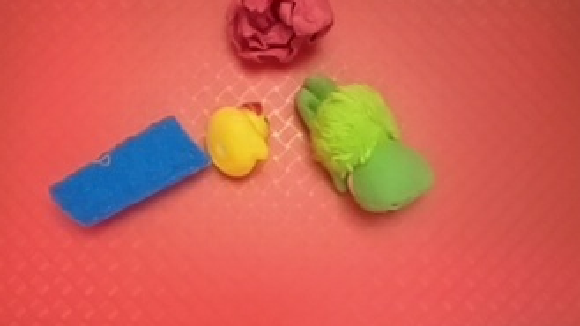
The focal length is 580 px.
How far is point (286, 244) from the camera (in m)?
0.290
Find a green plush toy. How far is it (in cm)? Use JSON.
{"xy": [360, 143], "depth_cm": 26.9}
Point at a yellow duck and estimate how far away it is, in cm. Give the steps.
Pixel: (238, 140)
Endpoints: (237, 106), (237, 177)
Size in the image = 177 − 106 = 71 px
Real size ≈ 3.4 cm
Depth = focal length × real size ÷ size in the image = 580 × 3.4 ÷ 71 = 27.8 cm
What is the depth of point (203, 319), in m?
0.287
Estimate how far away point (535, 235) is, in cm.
29.2
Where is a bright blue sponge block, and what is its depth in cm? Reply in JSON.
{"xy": [129, 171], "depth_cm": 27.6}
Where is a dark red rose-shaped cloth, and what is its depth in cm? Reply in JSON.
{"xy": [279, 7], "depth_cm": 27.1}
